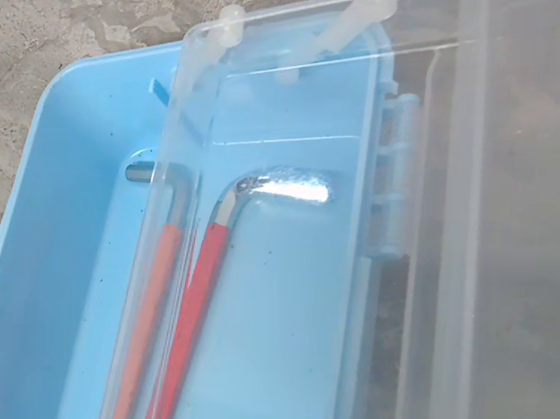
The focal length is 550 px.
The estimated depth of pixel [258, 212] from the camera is 0.27 m.
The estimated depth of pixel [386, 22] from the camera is 0.19 m.
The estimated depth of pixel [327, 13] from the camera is 0.19 m.
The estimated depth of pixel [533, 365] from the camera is 0.22 m.
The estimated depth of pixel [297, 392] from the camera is 0.23 m.
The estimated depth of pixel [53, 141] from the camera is 0.25 m.
